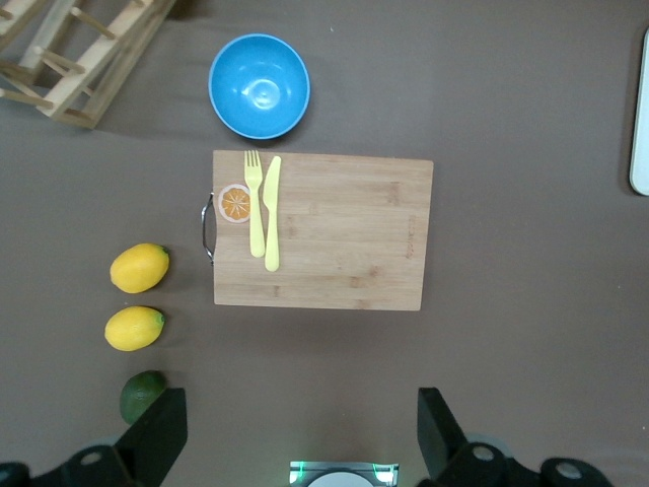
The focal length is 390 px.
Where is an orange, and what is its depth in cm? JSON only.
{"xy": [235, 195], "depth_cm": 58.0}
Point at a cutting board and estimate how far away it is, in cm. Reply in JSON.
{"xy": [352, 227], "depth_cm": 60.1}
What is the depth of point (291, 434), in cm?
67.3
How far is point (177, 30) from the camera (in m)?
0.553
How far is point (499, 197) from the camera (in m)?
0.617
